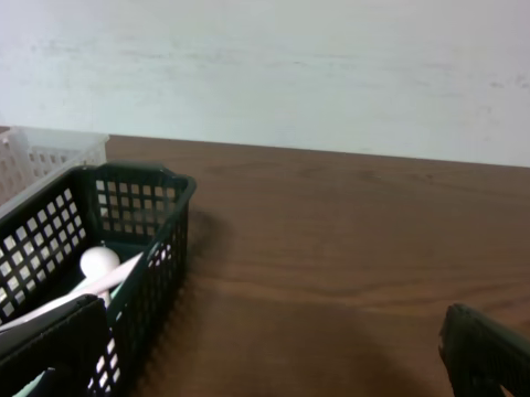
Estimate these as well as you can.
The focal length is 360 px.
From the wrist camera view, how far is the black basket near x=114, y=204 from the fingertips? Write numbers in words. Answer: Thirty-one centimetres.
